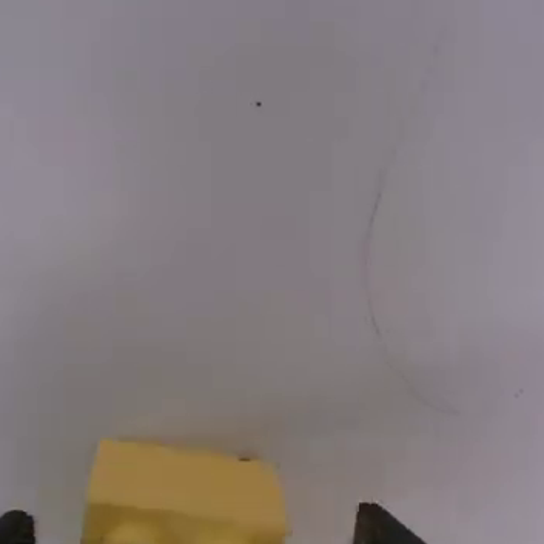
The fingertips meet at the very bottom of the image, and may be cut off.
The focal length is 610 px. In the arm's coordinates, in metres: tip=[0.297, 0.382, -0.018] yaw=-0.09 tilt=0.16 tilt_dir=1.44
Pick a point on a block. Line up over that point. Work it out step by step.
Block: pixel (184, 526)
Spot straight below the gripper: (192, 543)
Error right in the image ~ -0.001 m
Error up in the image ~ 0.008 m
Image right, in the arm's axes = (cos(yaw), sin(yaw)) = (cos(-0.09), sin(-0.09)) = (0.996, -0.090)
Image up, in the arm's axes = (-sin(yaw), cos(yaw)) = (0.090, 0.996)
Move = error right * image right + error up * image up = -0.001 * (0.996, -0.090) + 0.008 * (0.090, 0.996) = (0.000, 0.008) m
Target = tip + move = (0.297, 0.382) + (0.000, 0.008) = (0.297, 0.390) m
Distance to move = sqrt(0.000**2 + 0.008**2) = 0.008 m
Already lined up (within 0.02 m)? 0.008 < 0.02, so yes
